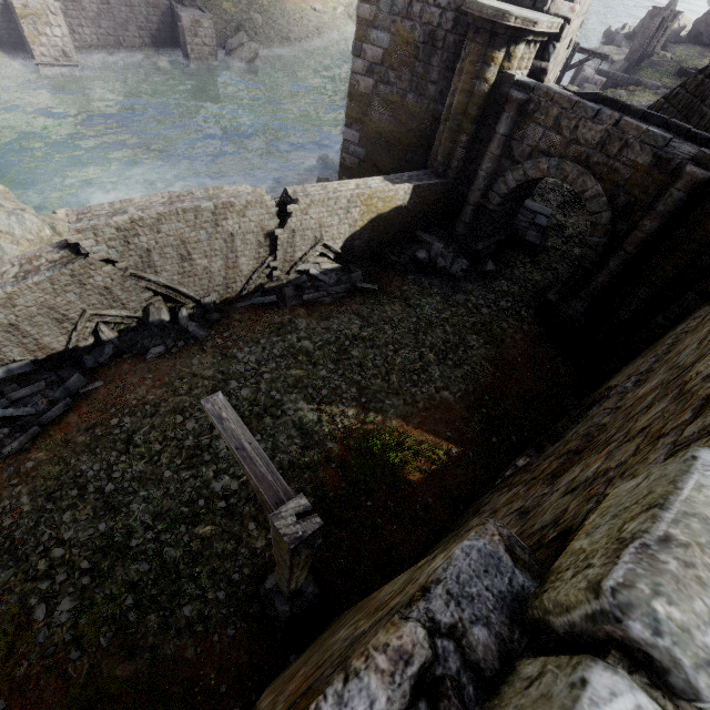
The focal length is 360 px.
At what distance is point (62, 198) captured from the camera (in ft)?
58.1

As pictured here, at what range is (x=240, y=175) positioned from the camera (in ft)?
66.3

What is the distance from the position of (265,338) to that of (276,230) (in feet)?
9.50

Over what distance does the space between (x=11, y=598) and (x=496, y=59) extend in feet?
49.5

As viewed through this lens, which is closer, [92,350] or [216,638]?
[216,638]

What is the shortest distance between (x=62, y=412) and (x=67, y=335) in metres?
1.97

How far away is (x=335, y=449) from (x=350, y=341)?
10.3 feet

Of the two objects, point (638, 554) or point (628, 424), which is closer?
point (638, 554)

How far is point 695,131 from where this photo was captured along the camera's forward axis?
8.29 metres

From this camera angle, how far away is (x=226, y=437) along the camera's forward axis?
3.02 metres

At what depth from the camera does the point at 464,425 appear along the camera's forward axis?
8.58 m

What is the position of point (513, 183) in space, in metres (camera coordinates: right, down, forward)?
(4.55, -4.93, 10.22)

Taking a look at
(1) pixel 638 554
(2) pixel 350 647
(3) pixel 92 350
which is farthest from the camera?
(3) pixel 92 350

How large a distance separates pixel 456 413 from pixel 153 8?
3587cm

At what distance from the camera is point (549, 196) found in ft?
52.3

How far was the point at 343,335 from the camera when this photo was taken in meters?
9.90

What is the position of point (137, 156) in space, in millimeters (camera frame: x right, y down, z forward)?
(-12819, -11644, 20875)

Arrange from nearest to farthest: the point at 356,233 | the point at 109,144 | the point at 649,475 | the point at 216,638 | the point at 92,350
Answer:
the point at 649,475, the point at 216,638, the point at 92,350, the point at 356,233, the point at 109,144

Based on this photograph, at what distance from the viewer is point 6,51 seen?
23203mm

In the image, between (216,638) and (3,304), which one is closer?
(216,638)

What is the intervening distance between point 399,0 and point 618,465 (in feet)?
44.8

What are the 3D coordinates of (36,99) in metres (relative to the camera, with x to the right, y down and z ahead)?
(-18.98, -15.22, 21.12)

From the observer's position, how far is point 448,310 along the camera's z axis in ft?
36.0
